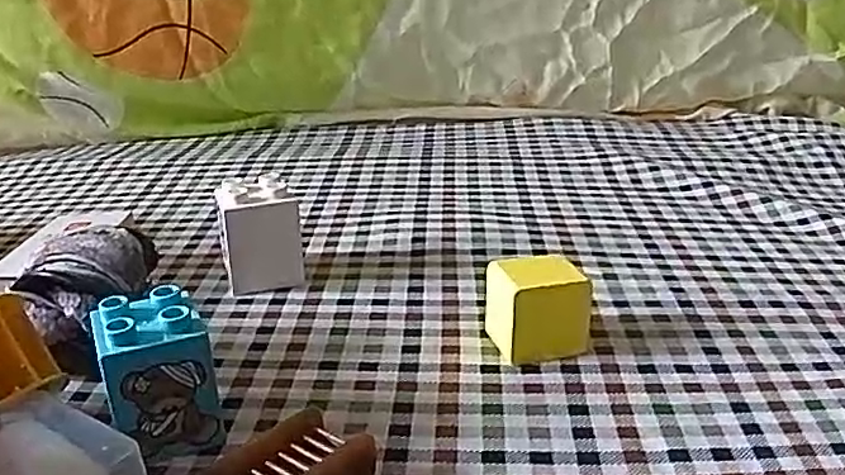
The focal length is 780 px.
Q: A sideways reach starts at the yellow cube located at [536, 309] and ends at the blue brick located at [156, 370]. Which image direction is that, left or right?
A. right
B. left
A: B
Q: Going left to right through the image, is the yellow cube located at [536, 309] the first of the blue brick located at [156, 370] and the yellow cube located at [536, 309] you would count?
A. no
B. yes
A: A
